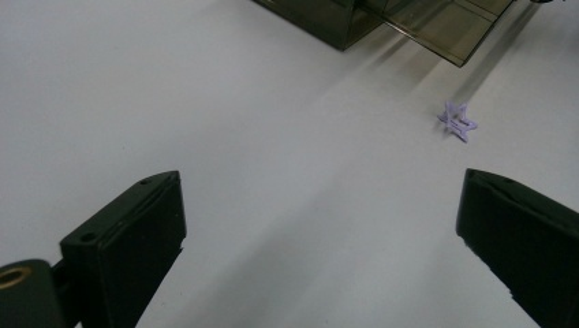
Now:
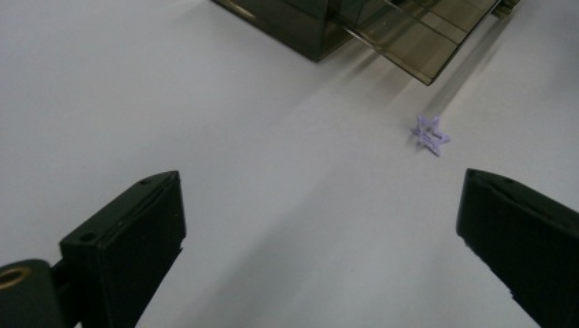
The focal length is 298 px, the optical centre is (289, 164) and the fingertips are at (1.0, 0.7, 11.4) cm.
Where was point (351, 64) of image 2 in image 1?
[377, 53]
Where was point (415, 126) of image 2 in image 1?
[442, 112]
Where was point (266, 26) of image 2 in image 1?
[292, 16]
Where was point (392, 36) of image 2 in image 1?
[422, 20]
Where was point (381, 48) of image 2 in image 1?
[412, 32]
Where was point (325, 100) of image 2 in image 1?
[350, 88]
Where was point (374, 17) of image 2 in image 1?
[404, 2]
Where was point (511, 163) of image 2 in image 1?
[541, 151]
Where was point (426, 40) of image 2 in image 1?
[456, 21]
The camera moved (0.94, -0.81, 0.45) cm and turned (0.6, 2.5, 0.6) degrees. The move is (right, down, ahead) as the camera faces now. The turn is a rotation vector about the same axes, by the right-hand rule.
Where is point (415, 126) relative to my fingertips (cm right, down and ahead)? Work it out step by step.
Match in image 1: (442, 112)
Lens distortion: small
With the camera's turn undone = (442, 112) rotated by (-0.6, -2.5, -0.6) degrees = (425, 115)
Disparity in y = 115 - 126 = -11 px
Pixels from centre = 115 - 164 = -49 px
Depth = (focal length * move down - pixels from centre * move ahead) / disparity = (298 * (-0.81) - (-49) * 0.45) / (-11) = (-241.38 - (-22.05)) / (-11) = -219.33 / (-11) = 19.9 cm
Right of the camera = (x - centre x) * depth / focal length = (415 - 289) * 19.9 / 298 = 8.4 cm
Down from the camera = (y - centre y) * depth / focal length = (126 - 164) * 19.9 / 298 = -2.5 cm
Offset = (right, down, depth) - fingertips = (8.4, -2.5, 19.9) - (1.0, 0.7, 11.4) = (7.4, -3.2, 8.5) cm
Is that point where the fingertips would close? no
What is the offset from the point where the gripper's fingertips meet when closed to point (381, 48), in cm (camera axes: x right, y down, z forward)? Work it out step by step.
Match in image 1: (412, 32)
Lens distortion: small, but the parallax is too slight for a reliable depth
Estimated depth: about 19.7 cm
Right of the camera = (x - centre x) * depth / focal length = (381 - 289) * 19.7 / 298 = 6.1 cm
Down from the camera = (y - centre y) * depth / focal length = (48 - 164) * 19.7 / 298 = -7.7 cm
Offset = (right, down, depth) - fingertips = (6.1, -7.7, 19.7) - (1.0, 0.7, 11.4) = (5.1, -8.4, 8.3) cm
Is that point where the fingertips would close? no
